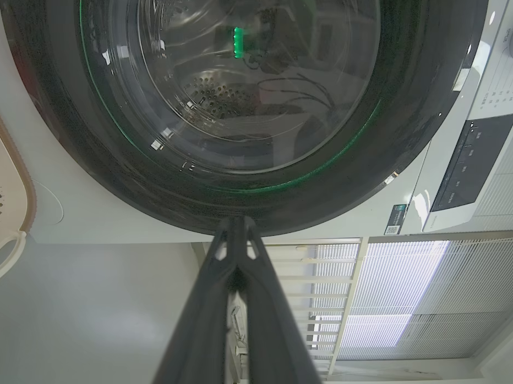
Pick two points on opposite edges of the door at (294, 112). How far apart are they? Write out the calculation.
Actual size: about 48.2 cm
Edge pixels: (39, 112), (446, 112)
Apparent size = 446 - 39 = 407 px
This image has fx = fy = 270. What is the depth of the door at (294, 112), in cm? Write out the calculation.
Depth = focal length * actual size / apparent size = 270 * 48.2 / 407 = 32.0 cm
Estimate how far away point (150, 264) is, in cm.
113.8
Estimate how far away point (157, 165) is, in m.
0.38
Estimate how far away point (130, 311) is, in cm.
94.9
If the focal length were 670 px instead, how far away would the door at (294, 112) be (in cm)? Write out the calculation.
Depth = focal length * actual size / apparent size = 670 * 48.2 / 407 = 79.3 cm
